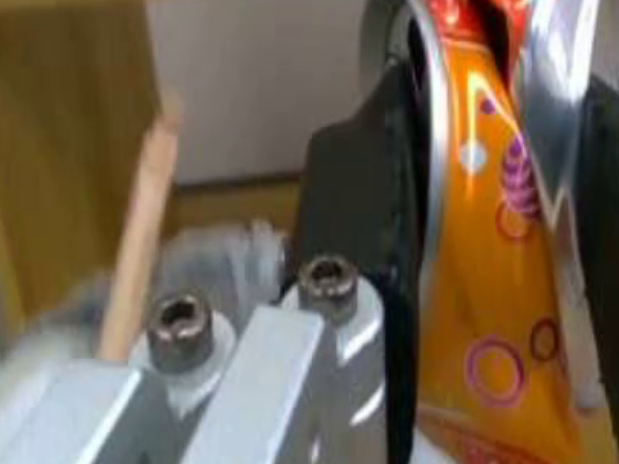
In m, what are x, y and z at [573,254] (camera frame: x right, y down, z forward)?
(0.045, 0.003, 0.121)

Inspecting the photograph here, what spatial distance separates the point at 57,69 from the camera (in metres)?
0.72

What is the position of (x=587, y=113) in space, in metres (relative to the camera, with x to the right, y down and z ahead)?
(0.046, -0.015, 0.116)

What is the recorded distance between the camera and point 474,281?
0.400 ft

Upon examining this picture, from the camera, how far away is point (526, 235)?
12.1 cm

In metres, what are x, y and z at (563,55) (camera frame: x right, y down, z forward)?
(0.043, -0.022, 0.119)

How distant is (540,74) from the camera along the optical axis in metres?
0.12

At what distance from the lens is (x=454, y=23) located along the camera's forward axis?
4.91 inches

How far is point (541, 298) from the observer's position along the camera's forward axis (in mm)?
123

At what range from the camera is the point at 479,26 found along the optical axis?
0.410ft

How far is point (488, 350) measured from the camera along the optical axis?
0.12 m

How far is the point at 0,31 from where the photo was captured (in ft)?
2.04
